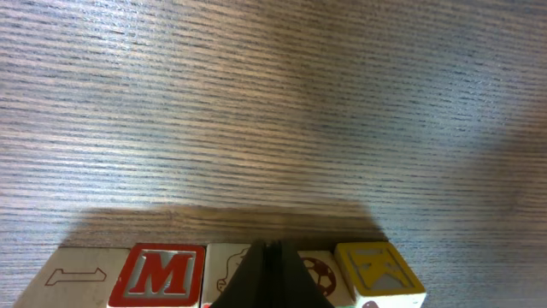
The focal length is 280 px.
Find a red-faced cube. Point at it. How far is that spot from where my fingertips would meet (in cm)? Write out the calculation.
Where the fingertips would meet: pixel (271, 253), depth ≈ 9.5 cm
Red-faced cube: pixel (158, 282), depth ≈ 10.2 cm
Ahead = object depth - fingertip depth = 10.2 - 9.5 = 0.7 cm
Right of the fingertips ≈ -4.2 cm
Down from the fingertips ≈ 1.3 cm
Distance = √(ahead² + right² + down²) = √(0.7² + (-4.2)² + 1.3²) = 4.5 cm
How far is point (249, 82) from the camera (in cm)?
9.5
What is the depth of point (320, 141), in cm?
10.9
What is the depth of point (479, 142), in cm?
11.9
